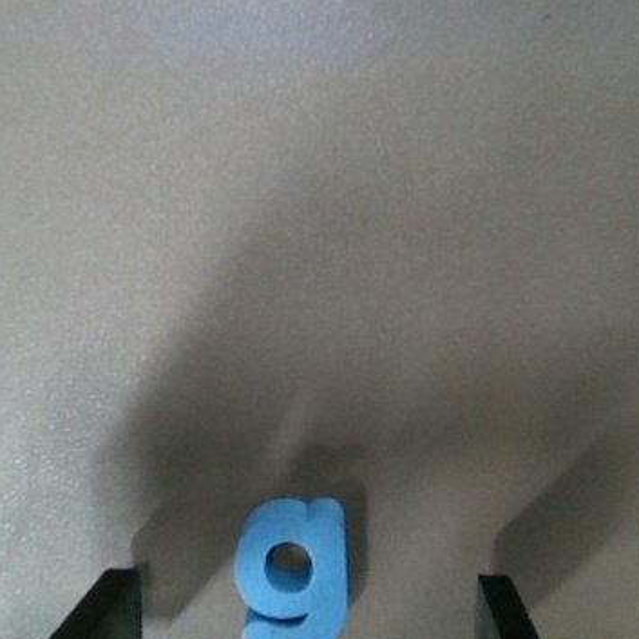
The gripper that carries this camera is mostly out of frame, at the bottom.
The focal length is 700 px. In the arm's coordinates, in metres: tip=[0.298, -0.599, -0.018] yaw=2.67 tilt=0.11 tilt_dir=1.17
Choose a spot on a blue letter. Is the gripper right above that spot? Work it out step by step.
Blue letter: at (295, 618)
Going straight down, the gripper lands at: (307, 618)
Offset right in the picture ≈ -0.001 m
Offset up in the picture ≈ 0.008 m
Picture right, in the arm's axes = (cos(yaw), sin(yaw)) = (cos(2.67), sin(2.67)) = (-0.891, 0.454)
Picture up, in the arm's axes = (-sin(yaw), cos(yaw)) = (-0.454, -0.891)
Move = offset right · picture right + offset up · picture up = -0.001 · (-0.891, 0.454) + 0.008 · (-0.454, -0.891) = (-0.003, -0.008) m
Target = tip + move = (0.298, -0.599) + (-0.003, -0.008) = (0.295, -0.607) m
Length of the move = √((-0.003)² + (-0.008)²) = 0.009 m
Lined up (within 0.02 m)? 0.009 < 0.02, so yes
